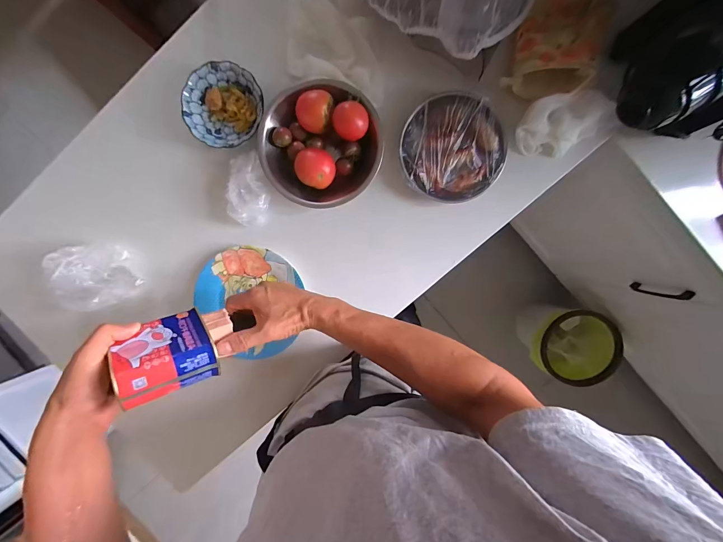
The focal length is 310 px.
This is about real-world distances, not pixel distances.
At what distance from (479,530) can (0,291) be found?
80.7cm

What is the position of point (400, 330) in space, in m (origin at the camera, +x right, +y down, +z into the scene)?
(0.046, 0.071, 0.374)

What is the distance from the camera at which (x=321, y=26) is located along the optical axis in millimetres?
481

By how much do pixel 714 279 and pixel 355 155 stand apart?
70.4 cm

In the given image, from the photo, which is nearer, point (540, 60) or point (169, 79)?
point (540, 60)

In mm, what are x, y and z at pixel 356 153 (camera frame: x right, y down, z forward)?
(-8, -182, 486)

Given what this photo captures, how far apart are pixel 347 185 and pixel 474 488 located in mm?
418

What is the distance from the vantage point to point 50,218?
560 millimetres

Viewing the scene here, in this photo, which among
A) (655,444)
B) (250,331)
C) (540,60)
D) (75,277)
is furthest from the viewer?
(75,277)

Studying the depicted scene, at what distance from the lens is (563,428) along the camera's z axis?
0.256 metres

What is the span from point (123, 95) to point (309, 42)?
31.5 cm

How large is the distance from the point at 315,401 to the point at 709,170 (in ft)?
2.379

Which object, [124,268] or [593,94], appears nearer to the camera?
[593,94]

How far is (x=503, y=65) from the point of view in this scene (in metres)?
0.469

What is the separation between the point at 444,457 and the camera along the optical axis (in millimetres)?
255

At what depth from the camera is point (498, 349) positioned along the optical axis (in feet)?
4.462

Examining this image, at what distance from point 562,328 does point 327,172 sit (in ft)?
3.685

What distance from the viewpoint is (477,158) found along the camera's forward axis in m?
0.485

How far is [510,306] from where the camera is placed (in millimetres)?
1296

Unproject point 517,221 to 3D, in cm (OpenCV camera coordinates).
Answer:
(57.4, -18.2, 115.2)

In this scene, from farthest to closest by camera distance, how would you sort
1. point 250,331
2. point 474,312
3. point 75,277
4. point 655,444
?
1. point 474,312
2. point 75,277
3. point 250,331
4. point 655,444

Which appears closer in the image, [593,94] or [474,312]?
[593,94]

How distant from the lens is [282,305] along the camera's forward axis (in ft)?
1.287
